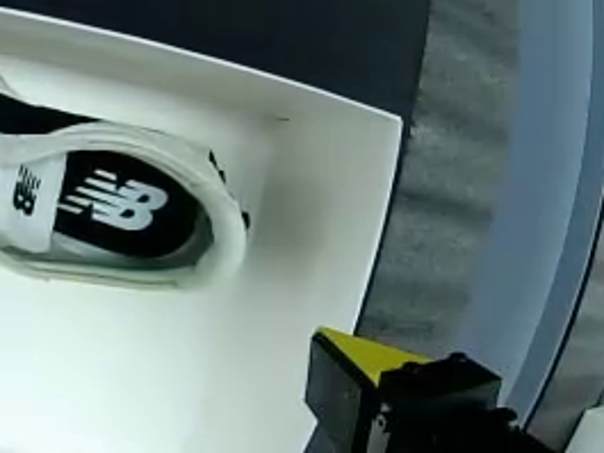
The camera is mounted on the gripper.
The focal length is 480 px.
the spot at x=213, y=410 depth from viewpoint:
334 millimetres
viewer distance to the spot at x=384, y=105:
369 millimetres
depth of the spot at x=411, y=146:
390 millimetres
